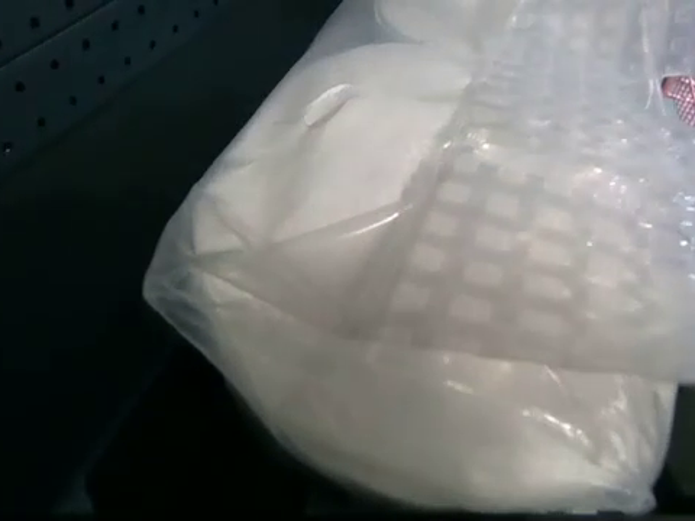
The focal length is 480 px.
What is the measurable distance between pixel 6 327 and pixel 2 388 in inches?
1.25

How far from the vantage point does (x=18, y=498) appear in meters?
0.20

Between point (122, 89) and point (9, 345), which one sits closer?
point (9, 345)

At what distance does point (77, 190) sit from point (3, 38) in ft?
0.29

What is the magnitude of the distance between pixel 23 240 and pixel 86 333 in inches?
2.83

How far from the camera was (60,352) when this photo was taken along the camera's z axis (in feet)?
0.77

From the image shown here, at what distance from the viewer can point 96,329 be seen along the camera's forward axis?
24.2 cm

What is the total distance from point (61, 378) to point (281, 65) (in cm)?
25.3

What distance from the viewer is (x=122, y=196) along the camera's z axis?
28.9 centimetres

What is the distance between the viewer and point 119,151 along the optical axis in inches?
12.15

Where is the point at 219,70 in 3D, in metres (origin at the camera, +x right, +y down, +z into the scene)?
(-0.093, -0.139, 0.355)

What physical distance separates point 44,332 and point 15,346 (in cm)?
1.3

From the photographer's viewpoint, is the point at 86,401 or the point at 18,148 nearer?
the point at 86,401

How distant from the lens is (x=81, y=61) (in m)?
0.31

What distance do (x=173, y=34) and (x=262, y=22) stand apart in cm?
7.3

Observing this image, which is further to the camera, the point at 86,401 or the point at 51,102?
the point at 51,102

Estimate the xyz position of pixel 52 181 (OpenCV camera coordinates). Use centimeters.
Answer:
(-17.5, -4.7, 29.3)

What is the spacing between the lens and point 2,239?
0.878 feet

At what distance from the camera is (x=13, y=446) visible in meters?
0.21

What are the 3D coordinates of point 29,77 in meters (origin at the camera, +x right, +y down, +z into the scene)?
(-0.185, -0.107, 0.289)

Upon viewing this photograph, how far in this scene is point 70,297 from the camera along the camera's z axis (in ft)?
0.82
